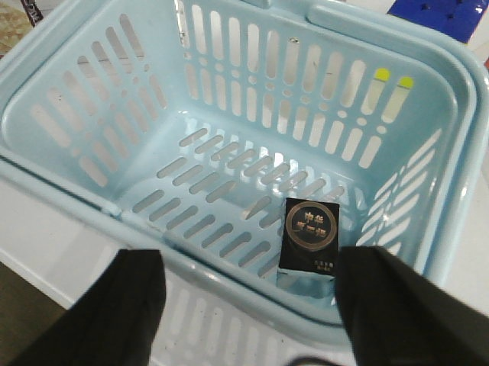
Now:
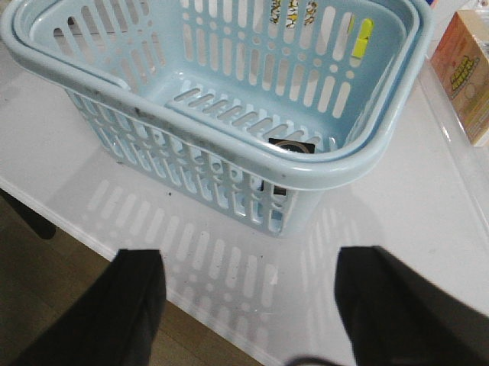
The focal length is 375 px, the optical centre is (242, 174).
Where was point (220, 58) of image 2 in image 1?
[228, 99]
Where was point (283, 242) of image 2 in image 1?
hidden
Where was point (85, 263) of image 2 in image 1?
hidden
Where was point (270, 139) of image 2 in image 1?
[287, 200]
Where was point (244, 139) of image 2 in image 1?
[261, 294]
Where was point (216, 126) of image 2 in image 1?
[226, 272]
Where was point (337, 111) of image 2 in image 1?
[364, 162]
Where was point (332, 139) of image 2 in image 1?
[359, 190]
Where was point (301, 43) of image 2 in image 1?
[322, 94]
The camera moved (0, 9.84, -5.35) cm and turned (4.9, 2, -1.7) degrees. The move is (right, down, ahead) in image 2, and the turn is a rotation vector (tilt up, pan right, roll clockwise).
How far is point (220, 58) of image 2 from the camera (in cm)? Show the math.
In image 1: (228, 99)
Lens distortion: small
With the camera's turn undone = (228, 99) rotated by (-4.9, -2, 1.7) degrees = (217, 131)
Disparity in y = 131 − 58 = 73 px
Pixels from centre = 131 − 174 = -43 px
Depth = (focal length × move down − pixels from centre × move ahead) / disparity = (375 × 9.84 − (-43) × (-5.35)) / 73 = (3690 − 230.05) / 73 = 3459.95 / 73 = 47.4 cm
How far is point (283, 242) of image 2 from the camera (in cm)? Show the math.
In image 1: hidden, so can't triangulate
Depth ≈ 39.8 cm
